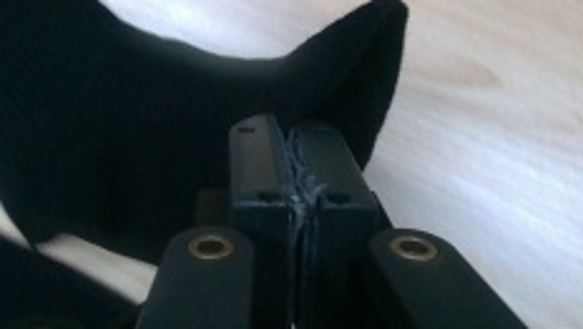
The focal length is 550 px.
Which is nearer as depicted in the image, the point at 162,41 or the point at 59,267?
the point at 59,267

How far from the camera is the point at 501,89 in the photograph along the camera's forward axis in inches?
8.38

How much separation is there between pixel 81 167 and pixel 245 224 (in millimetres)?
129

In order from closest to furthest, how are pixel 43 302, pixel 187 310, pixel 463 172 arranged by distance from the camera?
pixel 187 310
pixel 43 302
pixel 463 172

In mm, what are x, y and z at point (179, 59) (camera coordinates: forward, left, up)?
(202, 43, 40)

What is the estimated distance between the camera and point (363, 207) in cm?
8.0

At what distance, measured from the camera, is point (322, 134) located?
4.39 inches

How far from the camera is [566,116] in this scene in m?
0.212

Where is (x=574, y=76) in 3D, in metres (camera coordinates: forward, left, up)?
(0.217, -0.105, 0.033)

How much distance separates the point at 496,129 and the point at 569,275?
54mm

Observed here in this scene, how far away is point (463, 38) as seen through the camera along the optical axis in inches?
8.55

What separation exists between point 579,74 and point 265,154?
169 mm

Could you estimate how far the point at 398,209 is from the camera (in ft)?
0.648

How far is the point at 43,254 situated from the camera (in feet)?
0.597

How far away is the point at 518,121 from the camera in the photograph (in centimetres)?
21.0

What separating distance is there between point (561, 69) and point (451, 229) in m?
0.078

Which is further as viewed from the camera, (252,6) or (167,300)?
(252,6)

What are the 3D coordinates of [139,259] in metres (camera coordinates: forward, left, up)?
(0.184, 0.053, -0.033)

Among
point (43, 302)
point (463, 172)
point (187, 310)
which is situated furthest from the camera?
point (463, 172)

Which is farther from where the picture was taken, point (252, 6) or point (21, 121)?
point (252, 6)

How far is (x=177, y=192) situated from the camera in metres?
0.190

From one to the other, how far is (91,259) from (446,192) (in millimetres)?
126

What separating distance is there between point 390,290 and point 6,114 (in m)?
0.173
